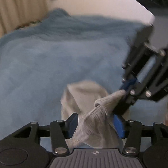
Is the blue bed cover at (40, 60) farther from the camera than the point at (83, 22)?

No

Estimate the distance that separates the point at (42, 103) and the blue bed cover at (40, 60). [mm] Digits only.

294

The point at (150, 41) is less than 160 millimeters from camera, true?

Yes

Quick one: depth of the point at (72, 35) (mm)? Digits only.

1056

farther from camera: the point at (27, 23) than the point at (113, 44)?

Yes

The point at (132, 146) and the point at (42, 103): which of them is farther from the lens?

point at (42, 103)

